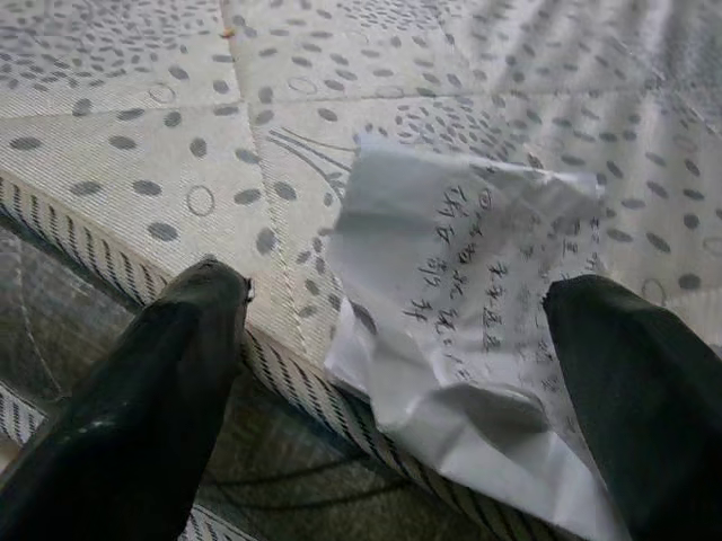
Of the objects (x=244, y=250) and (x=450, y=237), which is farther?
(x=244, y=250)

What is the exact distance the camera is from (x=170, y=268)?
0.12 m

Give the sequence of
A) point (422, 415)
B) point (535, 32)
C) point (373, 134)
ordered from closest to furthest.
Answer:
point (422, 415)
point (373, 134)
point (535, 32)

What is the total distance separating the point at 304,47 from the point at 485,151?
0.280 ft

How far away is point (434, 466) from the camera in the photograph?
82 millimetres

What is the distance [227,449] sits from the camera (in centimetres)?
10.9

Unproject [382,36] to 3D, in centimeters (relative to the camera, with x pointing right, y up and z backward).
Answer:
(1.0, 10.0, -20.0)

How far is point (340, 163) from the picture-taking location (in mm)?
150

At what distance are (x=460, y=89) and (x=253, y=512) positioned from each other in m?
0.17

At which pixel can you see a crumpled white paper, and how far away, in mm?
(474, 293), 102 mm

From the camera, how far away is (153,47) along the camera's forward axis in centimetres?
17.1

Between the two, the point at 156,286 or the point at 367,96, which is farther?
the point at 367,96

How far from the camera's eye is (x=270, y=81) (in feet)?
0.56

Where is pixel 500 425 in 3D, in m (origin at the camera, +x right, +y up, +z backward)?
(0.025, -0.028, -0.081)

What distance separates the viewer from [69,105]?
0.15 meters

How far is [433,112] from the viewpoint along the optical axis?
17.4cm

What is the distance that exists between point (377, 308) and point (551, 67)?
0.17 m

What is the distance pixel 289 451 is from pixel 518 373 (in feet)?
0.18
